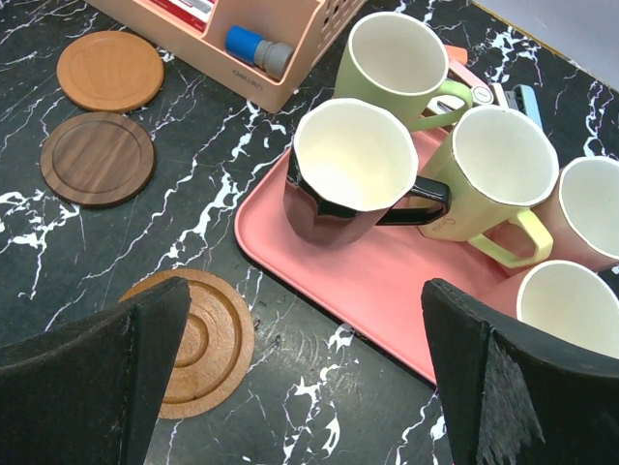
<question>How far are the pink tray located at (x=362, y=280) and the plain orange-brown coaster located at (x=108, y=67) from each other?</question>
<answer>30.1cm</answer>
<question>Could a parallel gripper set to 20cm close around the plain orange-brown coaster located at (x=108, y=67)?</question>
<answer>Yes</answer>
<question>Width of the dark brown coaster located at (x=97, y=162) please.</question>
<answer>8.8cm</answer>
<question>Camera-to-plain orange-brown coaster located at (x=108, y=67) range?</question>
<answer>38.2cm</answer>
